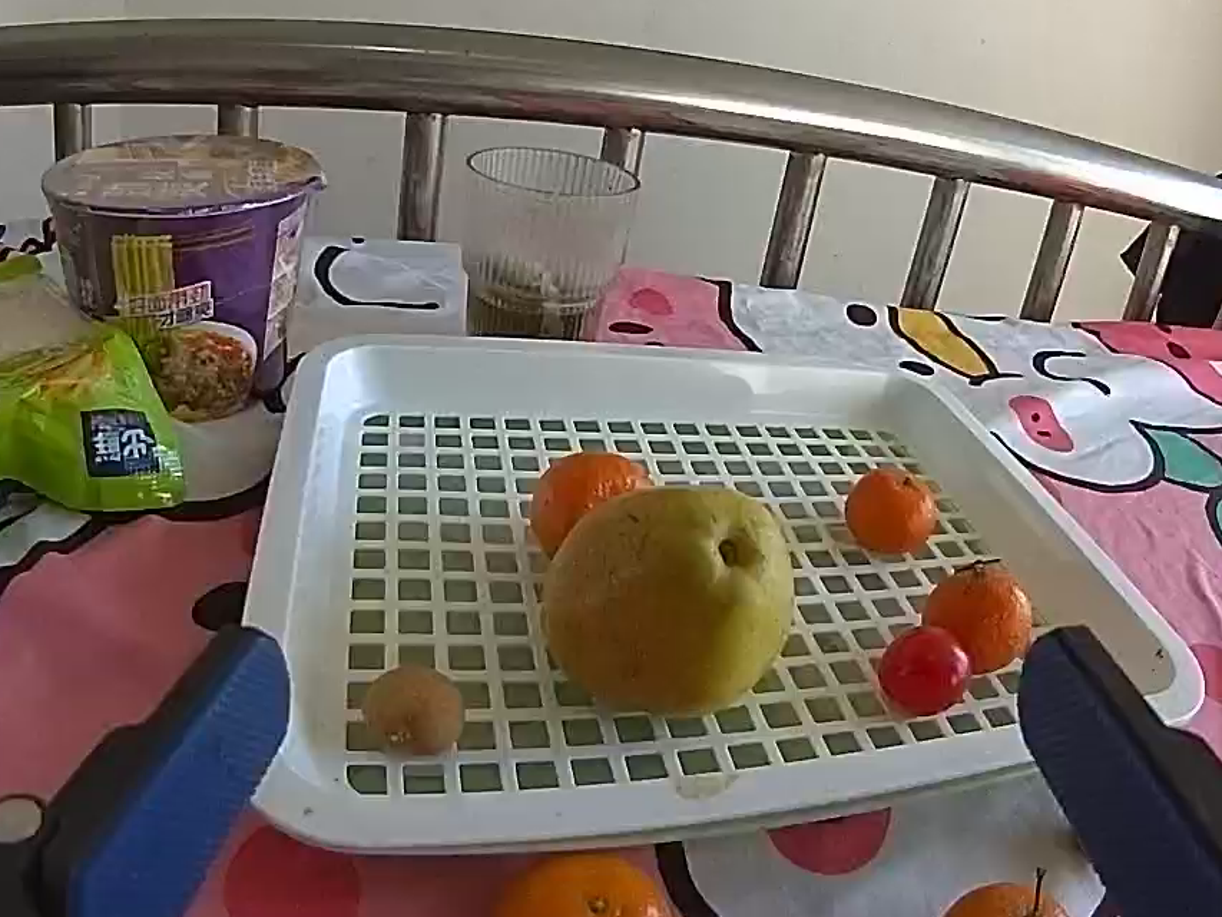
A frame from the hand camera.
### Cutting a taut straight cable from the camera to each object, which object, the small brown fruit at (411,707) or the purple noodle cup, gets the longer cable?
the purple noodle cup

### Would the purple noodle cup take up more of the picture if it were relocated to the small brown fruit at (411,707)'s position?
yes

### If the purple noodle cup were shoved to the left across the picture, would it head toward the edge or the middle?
the edge

### If a vertical line swept across the image from right to left, which would it hit last: the purple noodle cup or the small brown fruit at (411,707)?
the purple noodle cup

